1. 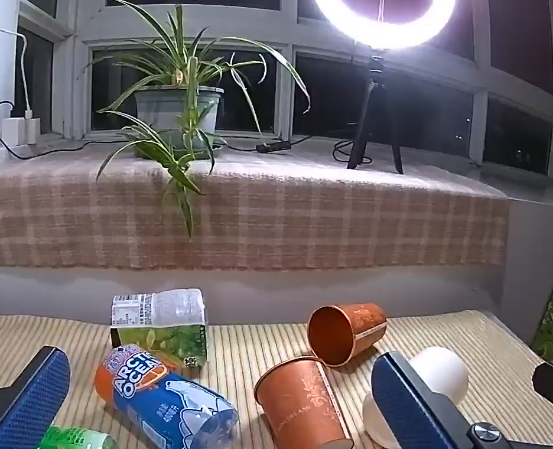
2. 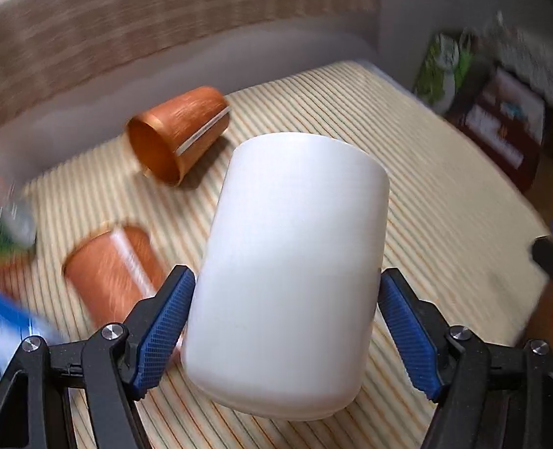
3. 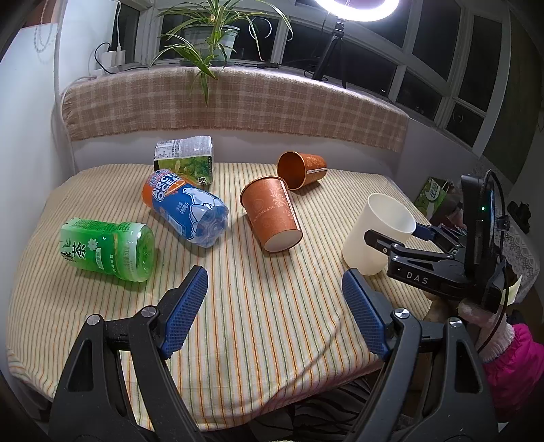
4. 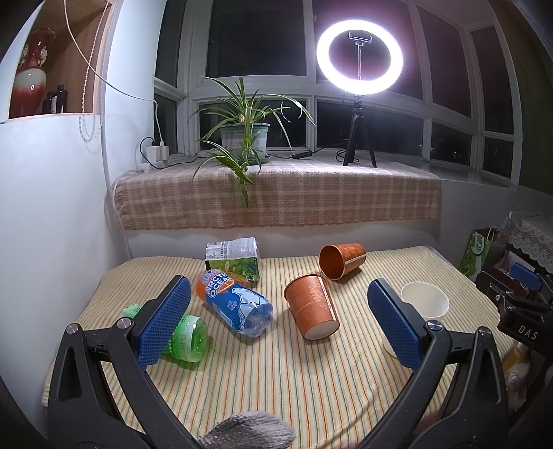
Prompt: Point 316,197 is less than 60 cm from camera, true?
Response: yes

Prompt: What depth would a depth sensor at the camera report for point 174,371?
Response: ~20 cm

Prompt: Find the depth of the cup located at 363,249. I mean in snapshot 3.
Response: ~24 cm

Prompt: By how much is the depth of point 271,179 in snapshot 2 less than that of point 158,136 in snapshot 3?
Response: 29 cm

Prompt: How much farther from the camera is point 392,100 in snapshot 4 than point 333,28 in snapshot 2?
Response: 69 cm

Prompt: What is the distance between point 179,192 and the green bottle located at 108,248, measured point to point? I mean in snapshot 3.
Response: ~11 cm

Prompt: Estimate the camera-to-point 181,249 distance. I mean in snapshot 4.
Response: ~51 cm

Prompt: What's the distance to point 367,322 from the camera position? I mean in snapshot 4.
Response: ~29 cm

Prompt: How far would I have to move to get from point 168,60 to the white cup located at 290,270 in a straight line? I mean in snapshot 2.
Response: ~32 cm

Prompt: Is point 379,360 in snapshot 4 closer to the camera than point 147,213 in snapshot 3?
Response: yes

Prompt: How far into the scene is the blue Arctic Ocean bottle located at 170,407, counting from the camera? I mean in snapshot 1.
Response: ~23 cm

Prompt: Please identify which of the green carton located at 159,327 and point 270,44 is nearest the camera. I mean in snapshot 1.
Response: the green carton located at 159,327

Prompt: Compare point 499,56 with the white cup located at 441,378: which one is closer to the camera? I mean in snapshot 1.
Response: the white cup located at 441,378

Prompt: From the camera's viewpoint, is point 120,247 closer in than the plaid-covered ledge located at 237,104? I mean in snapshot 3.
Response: yes

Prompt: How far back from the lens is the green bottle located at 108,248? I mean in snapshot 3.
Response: ~16 cm

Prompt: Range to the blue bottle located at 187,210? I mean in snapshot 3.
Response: ~22 cm

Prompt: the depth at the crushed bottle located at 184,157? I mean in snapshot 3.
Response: ~29 cm

